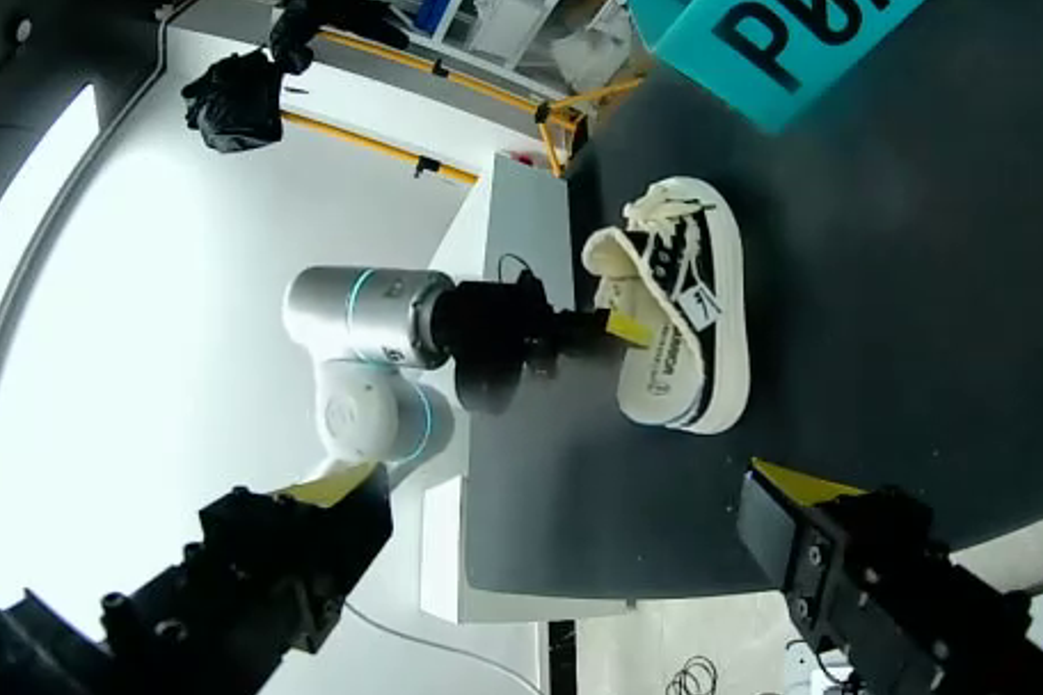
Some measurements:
Edge to edge, the shoe seen at (669, 270) spans 109 mm.
Relative to the camera, the shoe seen at (669, 270) sits at a depth of 386 mm.
The range from the camera to the teal shoebox is 302 mm.
The shoe seen at (669, 270) and the teal shoebox seen at (739, 8) are 222 mm apart.
